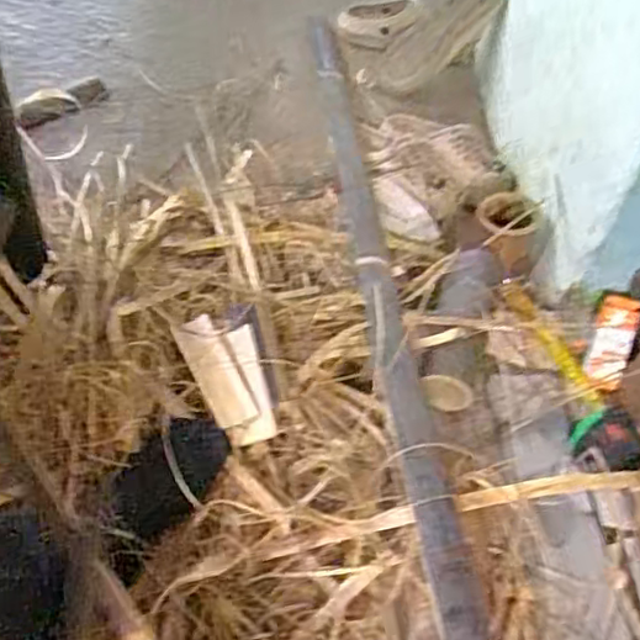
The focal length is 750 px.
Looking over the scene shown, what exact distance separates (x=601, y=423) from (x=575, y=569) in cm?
18.2

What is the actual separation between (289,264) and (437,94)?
0.604 meters

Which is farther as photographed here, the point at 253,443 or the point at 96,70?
the point at 96,70

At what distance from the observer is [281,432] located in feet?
2.824

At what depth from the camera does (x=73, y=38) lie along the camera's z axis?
1442 mm

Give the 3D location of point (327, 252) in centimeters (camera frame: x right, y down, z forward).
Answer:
(0.6, -8.8, 101.5)

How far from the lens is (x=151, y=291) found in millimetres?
910

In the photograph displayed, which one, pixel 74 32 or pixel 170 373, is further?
pixel 74 32

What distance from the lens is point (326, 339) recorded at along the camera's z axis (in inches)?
37.42

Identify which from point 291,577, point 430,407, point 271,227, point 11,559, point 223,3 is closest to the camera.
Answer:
point 11,559

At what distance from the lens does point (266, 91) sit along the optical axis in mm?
1405

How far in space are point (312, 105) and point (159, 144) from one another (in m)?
0.288

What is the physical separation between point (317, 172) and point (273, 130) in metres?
0.178

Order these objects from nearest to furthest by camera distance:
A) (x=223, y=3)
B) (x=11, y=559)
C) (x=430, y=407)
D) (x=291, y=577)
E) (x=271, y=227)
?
(x=11, y=559) < (x=291, y=577) < (x=430, y=407) < (x=271, y=227) < (x=223, y=3)

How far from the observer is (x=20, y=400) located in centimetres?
81.7

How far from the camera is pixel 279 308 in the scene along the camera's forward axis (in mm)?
955

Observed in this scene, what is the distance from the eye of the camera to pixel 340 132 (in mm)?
1324

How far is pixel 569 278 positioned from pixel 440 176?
0.956 feet

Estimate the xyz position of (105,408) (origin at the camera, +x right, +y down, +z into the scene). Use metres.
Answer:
(-0.240, 0.099, 0.816)

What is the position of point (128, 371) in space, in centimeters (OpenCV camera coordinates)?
(-21.3, 5.8, 81.6)

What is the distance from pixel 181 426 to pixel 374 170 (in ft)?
1.869

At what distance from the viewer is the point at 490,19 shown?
132.4cm

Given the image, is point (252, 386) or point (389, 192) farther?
point (389, 192)
